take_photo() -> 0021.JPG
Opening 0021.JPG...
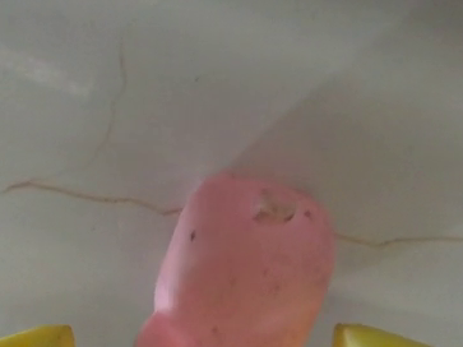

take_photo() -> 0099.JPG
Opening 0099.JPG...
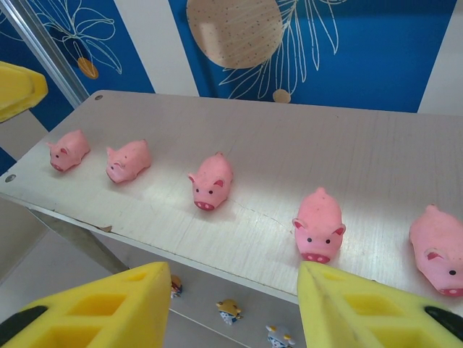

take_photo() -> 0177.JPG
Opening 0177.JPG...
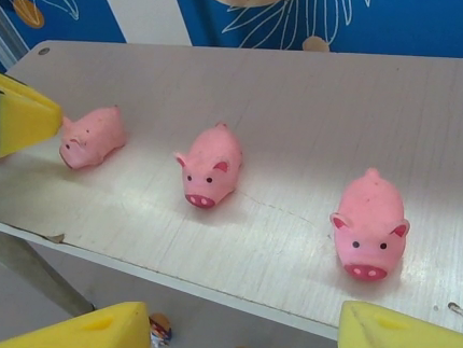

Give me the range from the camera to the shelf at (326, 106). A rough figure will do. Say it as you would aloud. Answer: twenty-seven centimetres
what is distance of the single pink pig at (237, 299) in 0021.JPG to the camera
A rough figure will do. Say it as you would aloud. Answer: nine centimetres
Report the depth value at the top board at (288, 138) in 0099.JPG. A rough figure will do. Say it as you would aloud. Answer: twenty-eight centimetres
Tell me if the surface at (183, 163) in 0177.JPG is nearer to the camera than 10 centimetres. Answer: no
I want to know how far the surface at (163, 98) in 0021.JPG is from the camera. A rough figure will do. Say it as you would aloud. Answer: nine centimetres
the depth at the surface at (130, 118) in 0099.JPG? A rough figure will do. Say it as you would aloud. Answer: thirty-six centimetres
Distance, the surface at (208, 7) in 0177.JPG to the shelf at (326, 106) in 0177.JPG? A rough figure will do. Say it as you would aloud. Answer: thirty-five centimetres
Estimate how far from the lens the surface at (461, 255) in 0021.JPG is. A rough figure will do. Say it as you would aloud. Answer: eleven centimetres
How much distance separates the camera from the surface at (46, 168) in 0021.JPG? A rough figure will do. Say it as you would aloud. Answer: ten centimetres
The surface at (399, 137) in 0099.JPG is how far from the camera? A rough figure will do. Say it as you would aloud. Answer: twenty-five centimetres
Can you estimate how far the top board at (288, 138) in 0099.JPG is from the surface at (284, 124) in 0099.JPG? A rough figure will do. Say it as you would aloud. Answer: two centimetres
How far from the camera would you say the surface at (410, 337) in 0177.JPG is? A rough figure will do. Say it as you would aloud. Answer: seven centimetres
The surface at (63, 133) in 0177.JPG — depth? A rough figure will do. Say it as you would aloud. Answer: twenty-eight centimetres
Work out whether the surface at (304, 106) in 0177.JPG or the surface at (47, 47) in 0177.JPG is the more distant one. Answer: the surface at (47, 47) in 0177.JPG
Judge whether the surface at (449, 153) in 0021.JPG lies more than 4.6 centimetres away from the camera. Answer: yes
